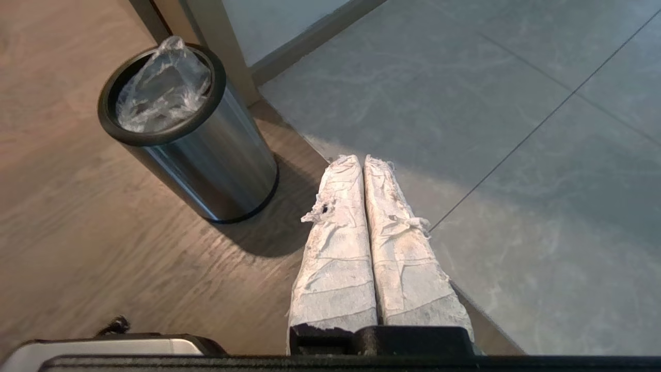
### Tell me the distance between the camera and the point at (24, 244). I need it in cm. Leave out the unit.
78.7

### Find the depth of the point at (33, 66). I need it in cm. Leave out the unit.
104.3

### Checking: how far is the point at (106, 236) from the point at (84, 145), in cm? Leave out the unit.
29.2

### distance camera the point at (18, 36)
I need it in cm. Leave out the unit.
110.7

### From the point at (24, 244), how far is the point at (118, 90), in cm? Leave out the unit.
53.6

